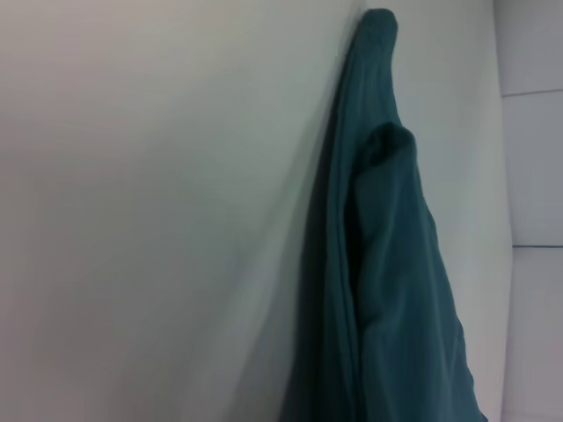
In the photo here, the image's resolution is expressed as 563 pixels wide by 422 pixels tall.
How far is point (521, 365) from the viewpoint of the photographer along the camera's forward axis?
0.96 m

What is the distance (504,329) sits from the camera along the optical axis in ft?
3.10

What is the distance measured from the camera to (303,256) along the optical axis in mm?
203

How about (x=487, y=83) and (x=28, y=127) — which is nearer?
(x=28, y=127)

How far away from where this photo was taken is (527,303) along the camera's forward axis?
3.390ft

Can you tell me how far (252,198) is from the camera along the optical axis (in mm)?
168

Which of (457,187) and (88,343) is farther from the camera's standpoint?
(457,187)

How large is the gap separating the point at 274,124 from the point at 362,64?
0.291ft

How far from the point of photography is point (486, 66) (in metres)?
0.74

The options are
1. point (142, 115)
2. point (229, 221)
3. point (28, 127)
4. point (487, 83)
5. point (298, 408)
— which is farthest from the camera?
point (487, 83)

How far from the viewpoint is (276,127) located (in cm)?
18.3

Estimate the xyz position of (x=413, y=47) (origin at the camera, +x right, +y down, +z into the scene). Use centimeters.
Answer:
(9.2, -11.2, 36.1)

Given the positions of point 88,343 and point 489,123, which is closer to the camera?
point 88,343

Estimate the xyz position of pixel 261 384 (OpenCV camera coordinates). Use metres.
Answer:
(-0.004, 0.054, 0.172)

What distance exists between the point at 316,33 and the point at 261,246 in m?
0.10

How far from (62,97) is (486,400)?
0.74 meters

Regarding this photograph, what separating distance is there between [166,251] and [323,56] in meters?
0.13

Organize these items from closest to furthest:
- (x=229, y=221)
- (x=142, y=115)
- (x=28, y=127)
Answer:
1. (x=28, y=127)
2. (x=142, y=115)
3. (x=229, y=221)

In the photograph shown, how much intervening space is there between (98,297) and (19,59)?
48 millimetres

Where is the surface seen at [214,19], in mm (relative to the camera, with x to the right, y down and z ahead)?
(-17, -54, 150)

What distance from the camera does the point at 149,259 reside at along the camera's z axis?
0.12 meters

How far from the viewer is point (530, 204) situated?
3.422 ft

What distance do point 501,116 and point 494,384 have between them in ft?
1.46
